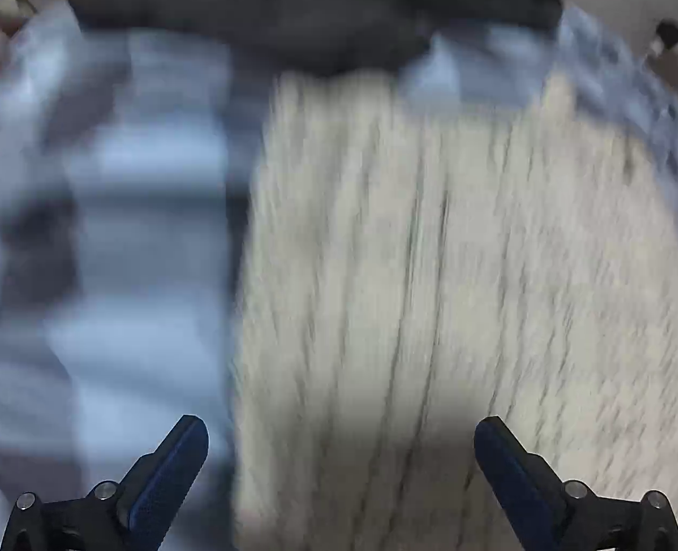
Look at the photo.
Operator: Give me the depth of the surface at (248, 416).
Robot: Around 12.2 cm.
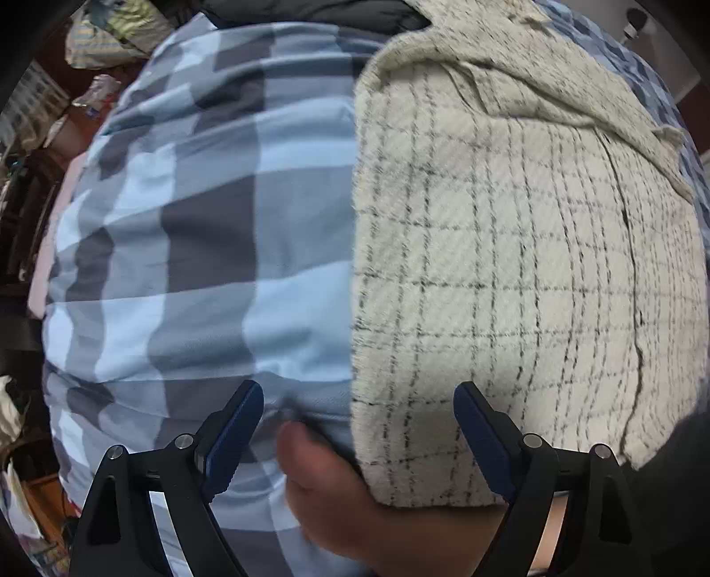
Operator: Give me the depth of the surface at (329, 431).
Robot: Around 13.1 cm.
